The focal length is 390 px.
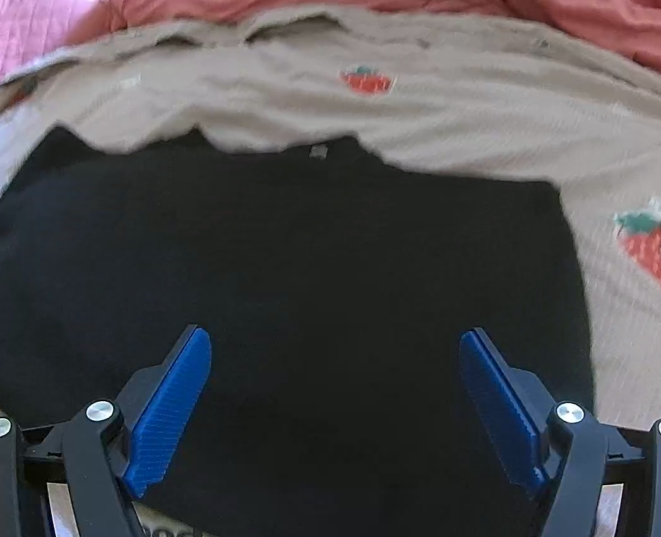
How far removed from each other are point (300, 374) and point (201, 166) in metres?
0.165

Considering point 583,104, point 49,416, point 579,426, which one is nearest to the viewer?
point 579,426

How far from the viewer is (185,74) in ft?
1.314

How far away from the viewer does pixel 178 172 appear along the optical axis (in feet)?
0.824

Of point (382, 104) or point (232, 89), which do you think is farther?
point (232, 89)

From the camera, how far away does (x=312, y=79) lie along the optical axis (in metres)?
0.350

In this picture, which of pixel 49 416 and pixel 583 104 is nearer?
pixel 49 416

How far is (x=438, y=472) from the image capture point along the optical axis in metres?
0.131

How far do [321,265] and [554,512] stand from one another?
168 millimetres

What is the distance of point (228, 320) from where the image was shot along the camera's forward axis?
181 millimetres

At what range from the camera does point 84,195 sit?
9.09 inches

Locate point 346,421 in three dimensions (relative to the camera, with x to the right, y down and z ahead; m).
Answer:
(0.007, 0.063, 0.150)

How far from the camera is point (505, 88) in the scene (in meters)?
0.323

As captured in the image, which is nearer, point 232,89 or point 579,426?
point 579,426

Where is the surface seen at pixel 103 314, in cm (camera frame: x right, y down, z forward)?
(-11.6, 2.6, 17.3)

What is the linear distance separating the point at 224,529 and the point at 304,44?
47.4 cm

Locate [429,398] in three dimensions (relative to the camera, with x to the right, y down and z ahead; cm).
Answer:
(4.1, 5.5, 15.3)

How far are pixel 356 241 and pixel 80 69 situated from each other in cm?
53.5

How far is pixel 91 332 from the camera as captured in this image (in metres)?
0.165

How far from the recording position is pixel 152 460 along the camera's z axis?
7.2 cm

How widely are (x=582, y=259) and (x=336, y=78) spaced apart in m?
0.270

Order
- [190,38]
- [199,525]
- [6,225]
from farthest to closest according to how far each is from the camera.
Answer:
[190,38], [6,225], [199,525]
